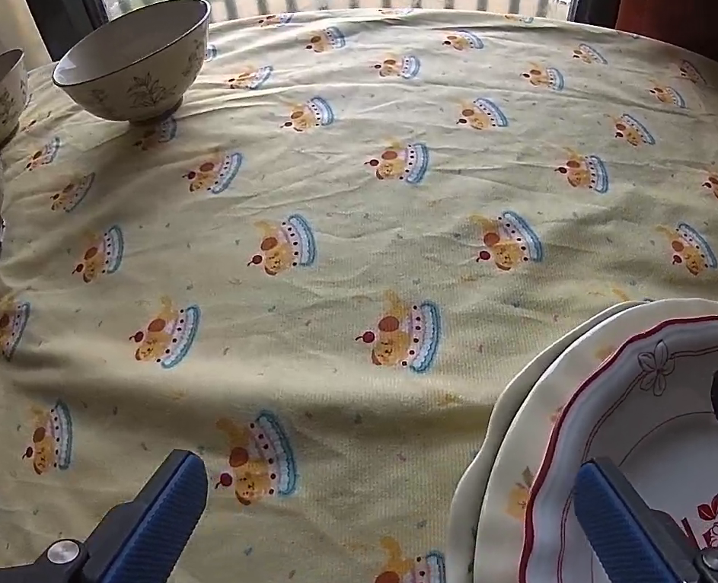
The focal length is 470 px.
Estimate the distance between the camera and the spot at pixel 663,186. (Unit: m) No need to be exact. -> 0.26 m.
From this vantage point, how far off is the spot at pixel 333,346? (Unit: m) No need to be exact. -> 0.21 m.
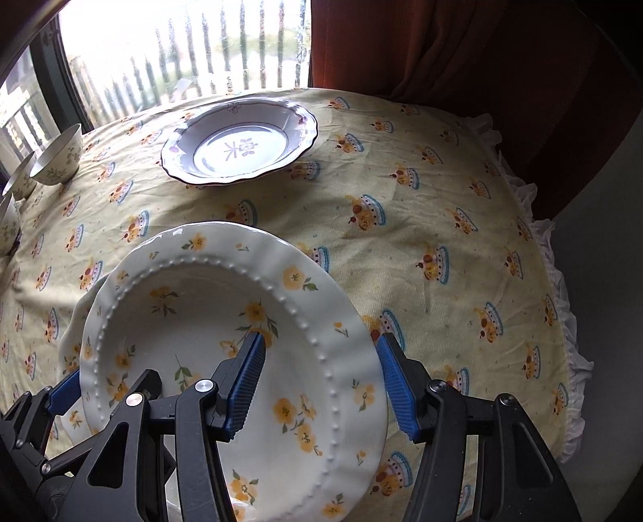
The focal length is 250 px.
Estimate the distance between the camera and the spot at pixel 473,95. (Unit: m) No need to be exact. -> 0.29 m.
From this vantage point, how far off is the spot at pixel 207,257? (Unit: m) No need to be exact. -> 0.13 m.
